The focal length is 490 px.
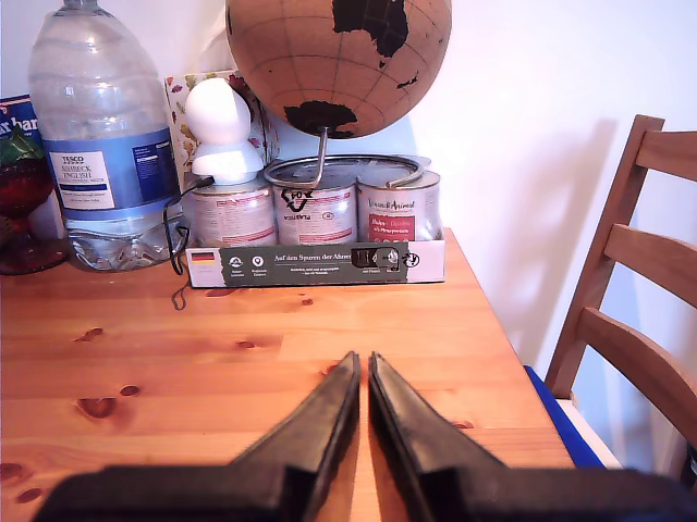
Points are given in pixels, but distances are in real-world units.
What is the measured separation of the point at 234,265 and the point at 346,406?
504mm

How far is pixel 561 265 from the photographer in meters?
0.85

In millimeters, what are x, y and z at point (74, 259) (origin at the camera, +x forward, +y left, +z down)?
(656, 369, -2)

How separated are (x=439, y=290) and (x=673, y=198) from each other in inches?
19.08

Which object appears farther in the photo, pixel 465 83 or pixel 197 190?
pixel 465 83

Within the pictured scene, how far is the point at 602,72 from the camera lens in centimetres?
72.0

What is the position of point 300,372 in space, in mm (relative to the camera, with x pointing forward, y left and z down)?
(419, 46, 95)

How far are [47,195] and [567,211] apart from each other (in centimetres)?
78.0

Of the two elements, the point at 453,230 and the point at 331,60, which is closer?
the point at 331,60

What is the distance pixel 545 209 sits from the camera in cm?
80.7

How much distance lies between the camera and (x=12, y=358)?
1.430 feet

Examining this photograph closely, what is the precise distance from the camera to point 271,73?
50.6cm

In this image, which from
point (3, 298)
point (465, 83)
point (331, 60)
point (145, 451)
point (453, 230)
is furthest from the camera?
point (453, 230)

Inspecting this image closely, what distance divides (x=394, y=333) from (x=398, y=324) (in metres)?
0.02

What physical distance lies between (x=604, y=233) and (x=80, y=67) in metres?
0.71

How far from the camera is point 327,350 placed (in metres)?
0.46

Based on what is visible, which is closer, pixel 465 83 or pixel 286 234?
pixel 286 234

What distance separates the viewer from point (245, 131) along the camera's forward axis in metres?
0.60

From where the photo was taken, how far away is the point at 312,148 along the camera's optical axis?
28.64 inches

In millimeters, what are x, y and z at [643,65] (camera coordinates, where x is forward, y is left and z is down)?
(717, -415, -282)

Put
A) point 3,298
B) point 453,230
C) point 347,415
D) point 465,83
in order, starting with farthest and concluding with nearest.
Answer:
point 453,230 → point 465,83 → point 3,298 → point 347,415

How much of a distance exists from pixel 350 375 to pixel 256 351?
1.156 feet

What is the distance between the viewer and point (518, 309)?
88.8 cm
